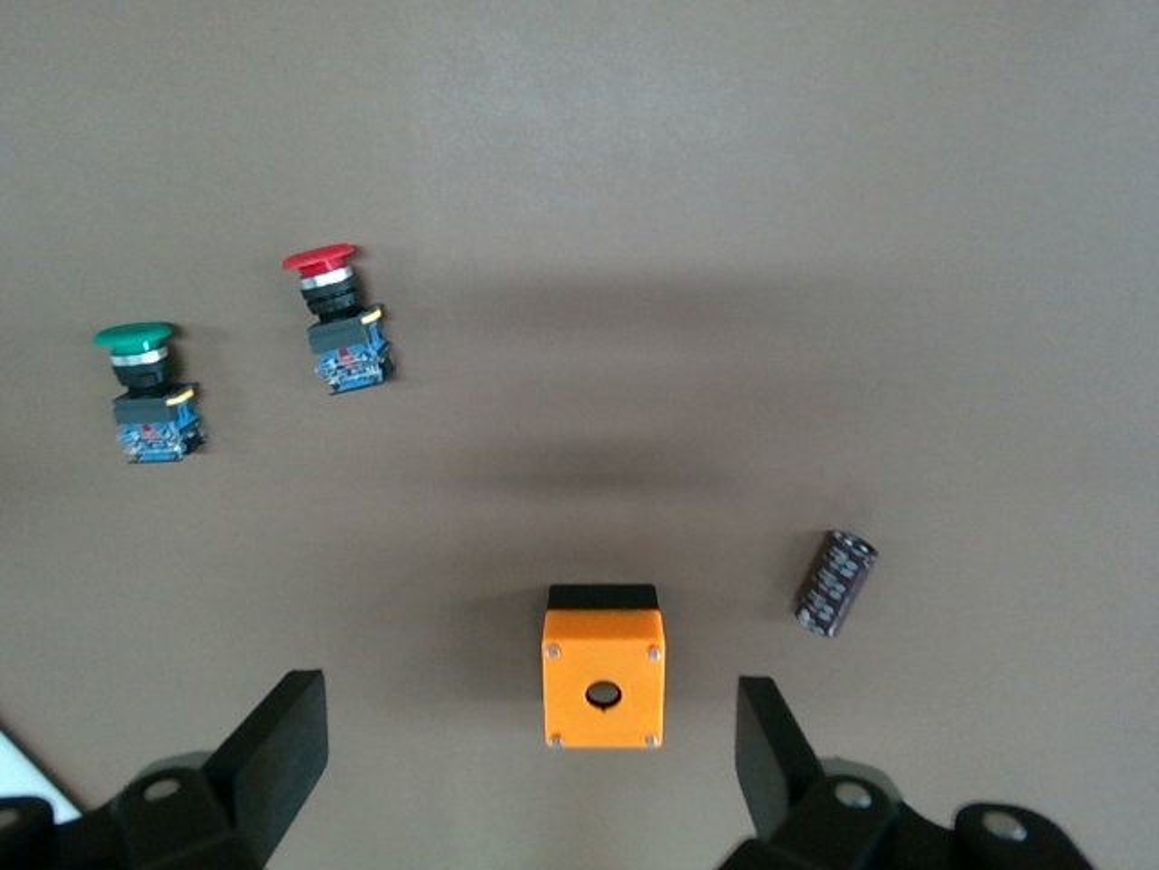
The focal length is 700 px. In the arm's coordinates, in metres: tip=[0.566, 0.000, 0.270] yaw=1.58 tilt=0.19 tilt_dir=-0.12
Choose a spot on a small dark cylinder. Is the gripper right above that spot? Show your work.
Small dark cylinder: at (835, 582)
Where the gripper would land: (571, 403)
Gap right in the image ≈ 0.164 m
Gap up in the image ≈ -0.112 m
Image right, in the arm's axes = (cos(yaw), sin(yaw)) = (cos(1.58), sin(1.58)) = (-0.009, 1.000)
Image up, in the arm's axes = (-sin(yaw), cos(yaw)) = (-1.000, -0.009)
Move = gap right * image right + gap up * image up = 0.164 * (-0.009, 1.000) + (-0.112) * (-1.000, -0.009) = (0.111, 0.165) m
Target = tip + move = (0.566, 0.000) + (0.111, 0.165) = (0.677, 0.165) m
Length of the move = sqrt(0.111^2 + 0.165^2) = 0.199 m
Lined up (within 0.02 m)? 0.199 >= 0.02, so no
